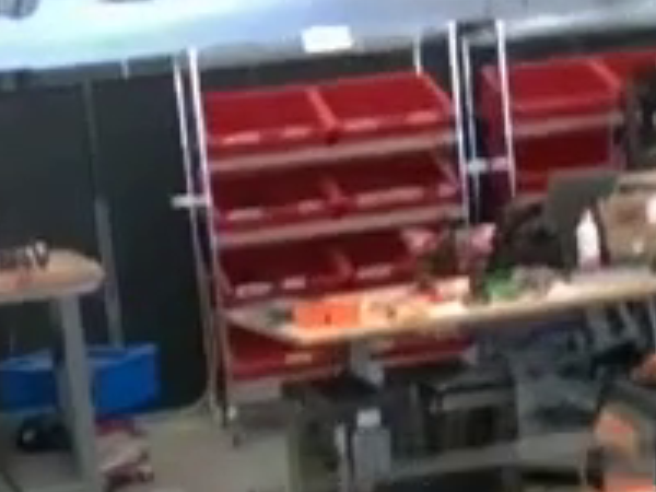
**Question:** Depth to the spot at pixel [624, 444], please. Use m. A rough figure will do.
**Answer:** Maybe 2.46 metres.

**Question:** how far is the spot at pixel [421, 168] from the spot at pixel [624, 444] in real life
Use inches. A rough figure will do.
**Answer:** The distance is about 73 inches.

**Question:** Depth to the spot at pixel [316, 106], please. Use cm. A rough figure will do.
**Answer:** 415 centimetres, roughly.

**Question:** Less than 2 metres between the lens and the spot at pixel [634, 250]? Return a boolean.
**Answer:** False

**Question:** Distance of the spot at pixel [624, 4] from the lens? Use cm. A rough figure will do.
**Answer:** The depth is 525 centimetres.

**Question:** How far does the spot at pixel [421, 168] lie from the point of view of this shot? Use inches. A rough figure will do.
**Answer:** I'd estimate 163 inches.

